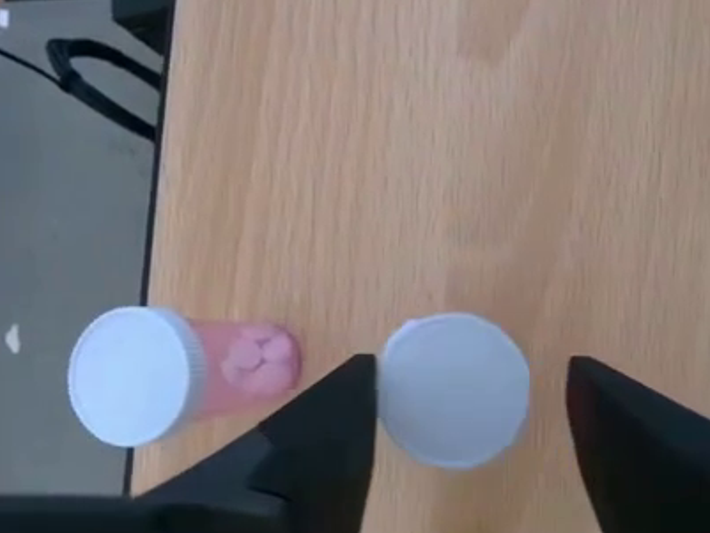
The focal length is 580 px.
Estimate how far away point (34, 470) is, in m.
1.20
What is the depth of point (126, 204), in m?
1.21
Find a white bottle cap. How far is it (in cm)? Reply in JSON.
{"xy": [454, 390], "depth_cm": 10.1}
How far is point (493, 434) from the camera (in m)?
0.10
